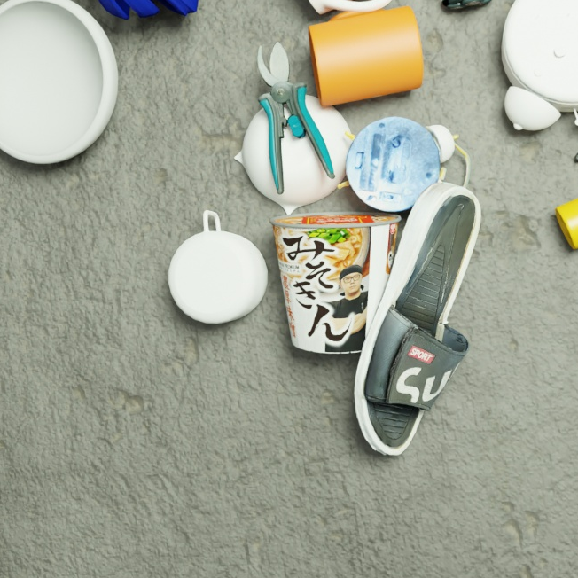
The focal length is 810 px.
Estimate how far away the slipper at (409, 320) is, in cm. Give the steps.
Opposite edges: (471, 193), (375, 450)
Actual size across the view ≈ 25.5 cm
Apparent size = sqrt((471 - 375)^2 + (450 - 193)^2) = 274 px
Depth = focal length * actual size / apparent size = 810 * 25.5 / 274 = 75.4 cm
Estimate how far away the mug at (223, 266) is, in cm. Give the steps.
Opposite edges: (180, 245), (255, 308)
Actual size across the view ≈ 10.1 cm
Apparent size = sqrt((255 - 180)^2 + (308 - 245)^2) = 98 px
Depth = focal length * actual size / apparent size = 810 * 10.1 / 98 = 83.5 cm
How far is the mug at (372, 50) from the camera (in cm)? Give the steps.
Opposite edges: (312, 65), (421, 45)
Actual size across the view ≈ 10.8 cm
Apparent size = sqrt((421 - 312)^2 + (65 - 45)^2) = 111 px
Depth = focal length * actual size / apparent size = 810 * 10.8 / 111 = 78.8 cm
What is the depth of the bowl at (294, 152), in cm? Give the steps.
Opposite edges: (334, 108), (266, 197)
Actual size across the view ≈ 11.4 cm
Apparent size = sqrt((334 - 266)^2 + (197 - 108)^2) = 112 px
Depth = focal length * actual size / apparent size = 810 * 11.4 / 112 = 82.4 cm
